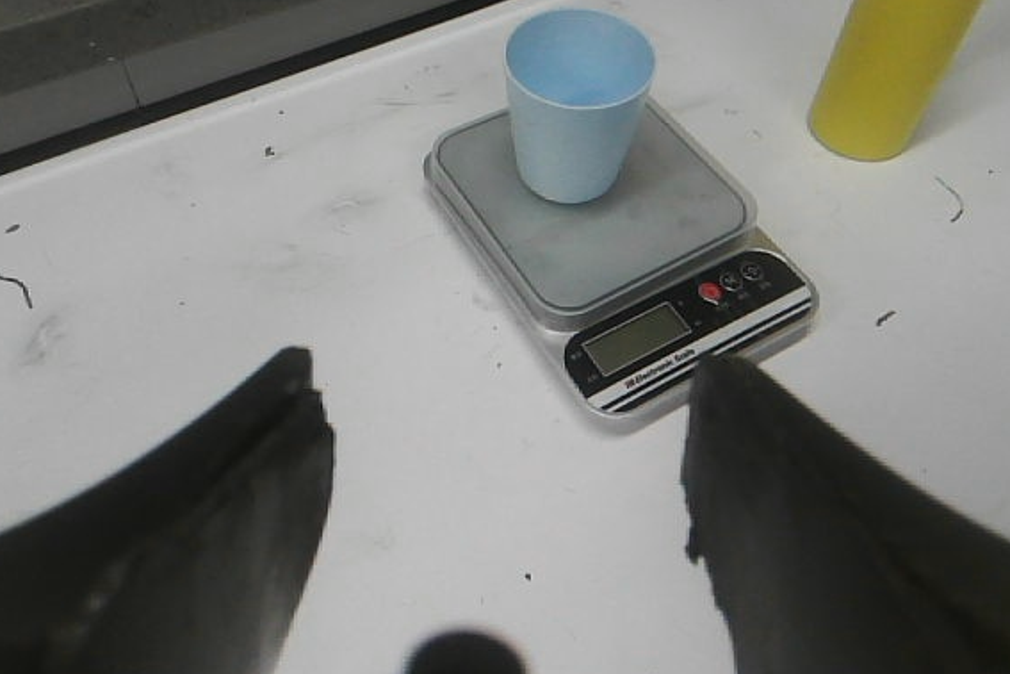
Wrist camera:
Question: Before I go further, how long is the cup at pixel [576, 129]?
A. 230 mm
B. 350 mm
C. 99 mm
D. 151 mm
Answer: C.

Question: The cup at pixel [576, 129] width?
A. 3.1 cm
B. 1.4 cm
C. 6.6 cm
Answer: C.

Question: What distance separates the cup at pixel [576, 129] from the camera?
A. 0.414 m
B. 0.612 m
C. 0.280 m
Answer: A.

